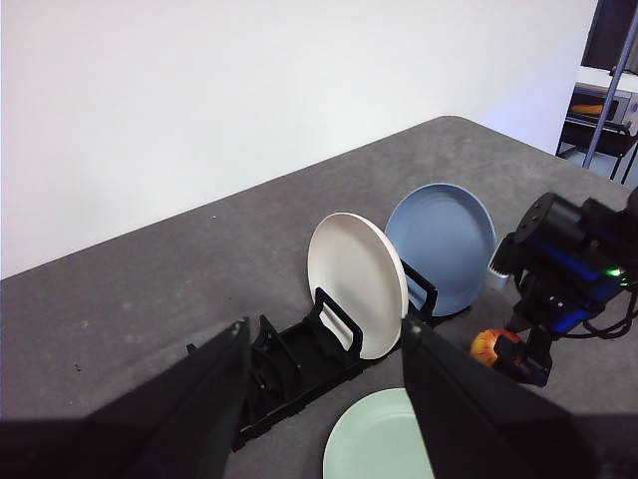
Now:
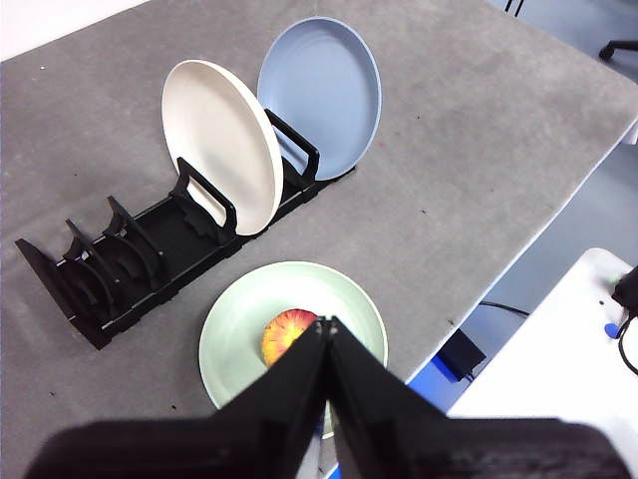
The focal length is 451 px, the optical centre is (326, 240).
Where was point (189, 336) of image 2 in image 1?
[312, 451]
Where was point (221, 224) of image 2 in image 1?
[346, 348]
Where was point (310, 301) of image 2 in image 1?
hidden
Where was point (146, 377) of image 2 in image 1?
out of view
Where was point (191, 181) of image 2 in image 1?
[325, 308]
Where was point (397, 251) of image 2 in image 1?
hidden
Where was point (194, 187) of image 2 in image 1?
[326, 314]
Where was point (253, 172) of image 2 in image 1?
[380, 303]
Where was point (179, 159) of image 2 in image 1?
[318, 289]
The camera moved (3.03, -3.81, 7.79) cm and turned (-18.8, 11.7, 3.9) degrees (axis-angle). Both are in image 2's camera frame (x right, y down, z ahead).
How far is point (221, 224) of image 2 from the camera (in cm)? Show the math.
Match in image 1: (346, 348)
Lens distortion: small
Without the rotation = (346, 348) rotated by (18.8, -11.7, -3.9) degrees = (255, 199)
Shift in x = 255 - 221 = 34 px
Pixels from centre = 255 - 326 = -71 px
Depth = (focal length · move right - pixels from centre · move ahead) / shift = (451 · 3.03 - (-71) · 7.79) / 34 = (1366.53 - (-553.09)) / 34 = 1919.62 / 34 = 56.5 cm
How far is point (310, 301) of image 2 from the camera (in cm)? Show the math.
Match in image 1: hidden, so can't triangulate
Depth by eye ≈ 52.8 cm
